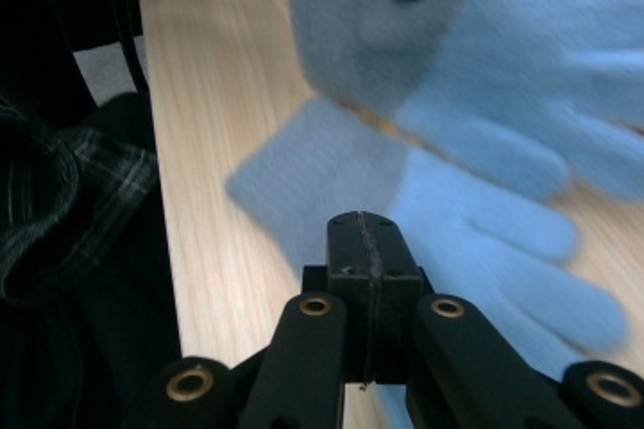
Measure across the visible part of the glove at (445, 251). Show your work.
True size ≈ 14.1 cm
Opposite edges: (251, 157), (623, 338)
Apparent size = √((623 - 251)² + (338 - 157)²) = 414 px
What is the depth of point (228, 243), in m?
0.149
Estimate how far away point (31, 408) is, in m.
0.175
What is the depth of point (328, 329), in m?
0.064
